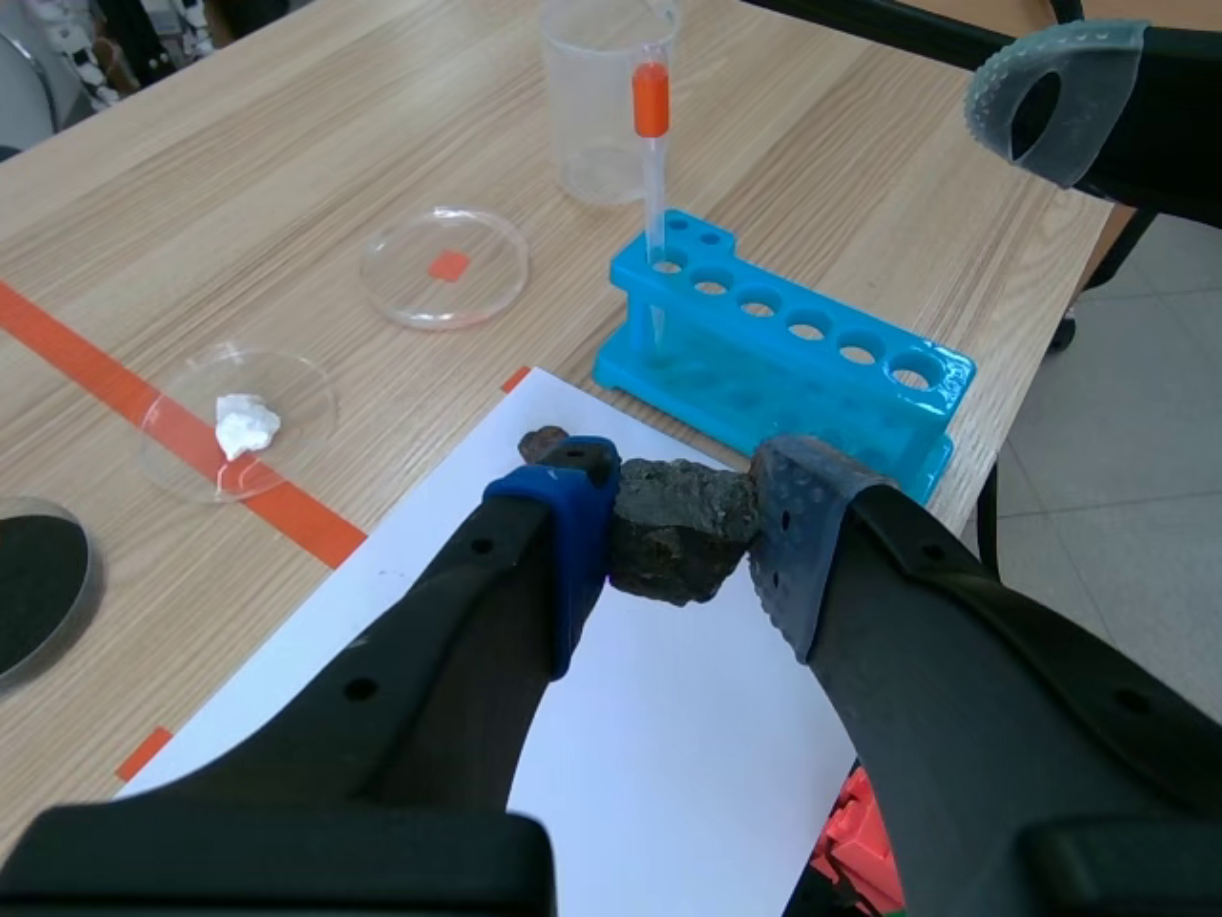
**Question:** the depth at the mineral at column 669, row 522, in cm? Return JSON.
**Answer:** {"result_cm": 13.4}

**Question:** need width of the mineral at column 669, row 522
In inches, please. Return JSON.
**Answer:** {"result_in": 1.0}

